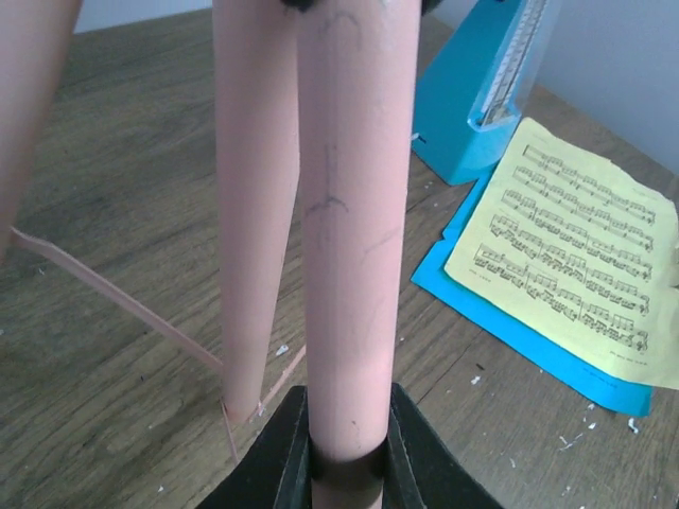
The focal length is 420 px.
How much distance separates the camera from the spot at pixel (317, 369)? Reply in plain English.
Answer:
The camera is separated from the spot at pixel (317, 369) by 67 millimetres.
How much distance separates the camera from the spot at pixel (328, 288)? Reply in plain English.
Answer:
The camera is separated from the spot at pixel (328, 288) by 60 millimetres.
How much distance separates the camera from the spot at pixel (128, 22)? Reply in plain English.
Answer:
The camera is separated from the spot at pixel (128, 22) by 490 millimetres.
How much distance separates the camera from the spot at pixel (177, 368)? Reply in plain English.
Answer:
The camera is separated from the spot at pixel (177, 368) by 274 millimetres.
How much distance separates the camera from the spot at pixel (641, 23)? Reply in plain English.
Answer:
The camera is separated from the spot at pixel (641, 23) by 548 millimetres.
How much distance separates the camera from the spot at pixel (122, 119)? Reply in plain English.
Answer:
The camera is separated from the spot at pixel (122, 119) by 396 millimetres.
